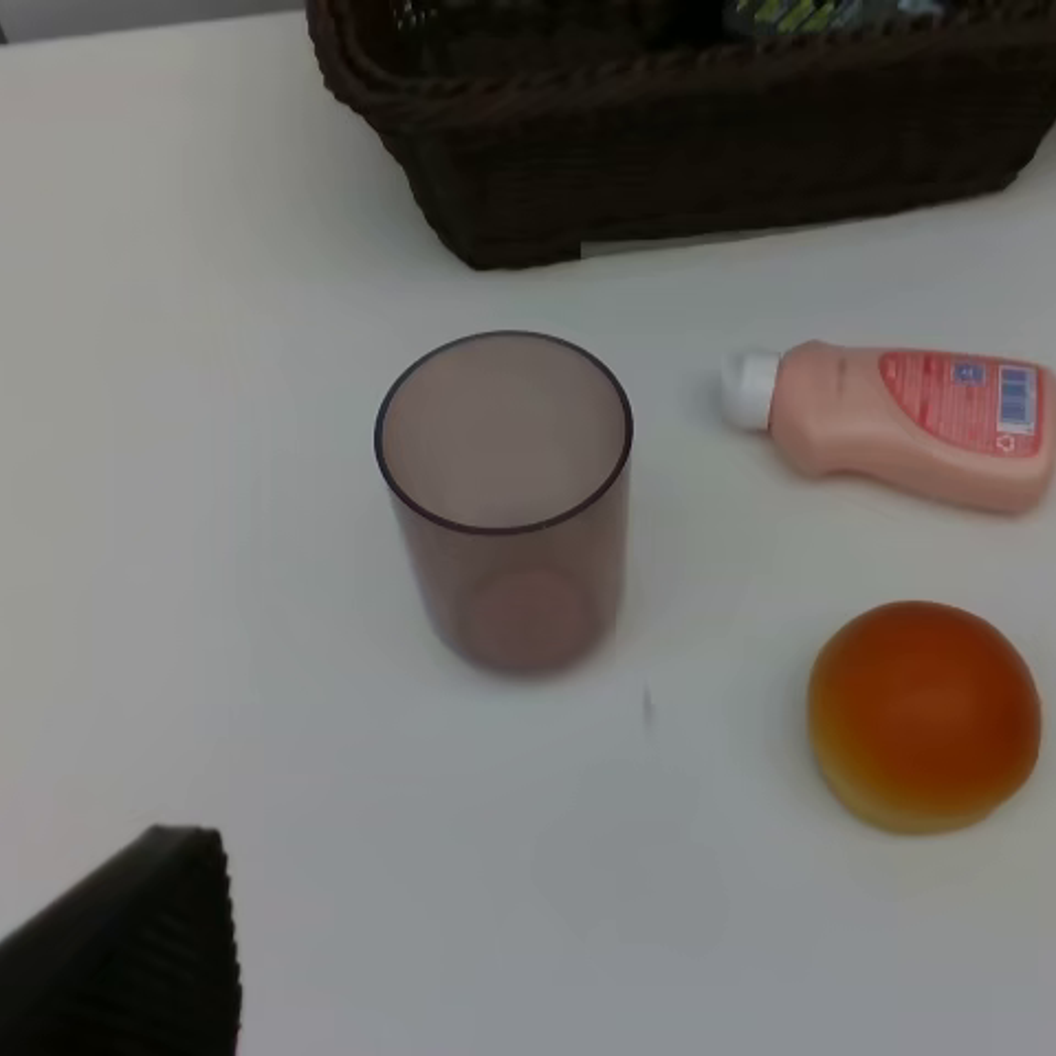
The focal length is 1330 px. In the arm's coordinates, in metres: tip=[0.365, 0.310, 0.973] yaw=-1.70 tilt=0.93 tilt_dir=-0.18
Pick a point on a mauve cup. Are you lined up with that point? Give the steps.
Mauve cup: pixel (507, 430)
Going straight down, the gripper lands: below the image
Error right in the image: about -0.025 m
Error up in the image: about 0.181 m
Image right, in the arm's axes = (cos(yaw), sin(yaw)) = (cos(-1.70), sin(-1.70)) = (-0.129, -0.992)
Image up, in the arm's axes = (-sin(yaw), cos(yaw)) = (0.992, -0.129)
Move = error right * image right + error up * image up = -0.025 * (-0.129, -0.992) + 0.181 * (0.992, -0.129) = (0.183, 0.001) m
New position = tip + move = (0.365, 0.310) + (0.183, 0.001) = (0.548, 0.311) m
Distance to move = sqrt(0.183^2 + 0.001^2) = 0.183 m
Lined up (within 0.02 m)? 0.183 >= 0.02, so no
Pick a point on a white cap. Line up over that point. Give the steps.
White cap: pixel (751, 375)
Going straight down, the gripper lands: below the image
Error right in the image: about 0.056 m
Error up in the image: about 0.241 m
Image right, in the arm's axes = (cos(yaw), sin(yaw)) = (cos(-1.70), sin(-1.70)) = (-0.129, -0.992)
Image up, in the arm's axes = (-sin(yaw), cos(yaw)) = (0.992, -0.129)
Move = error right * image right + error up * image up = 0.056 * (-0.129, -0.992) + 0.241 * (0.992, -0.129) = (0.232, -0.087) m
New position = tip + move = (0.365, 0.310) + (0.232, -0.087) = (0.597, 0.223) m
Distance to move = sqrt(0.232^2 + (-0.087)^2) = 0.248 m
Lined up to begin with (within 0.02 m)? 0.248 >= 0.02, so no
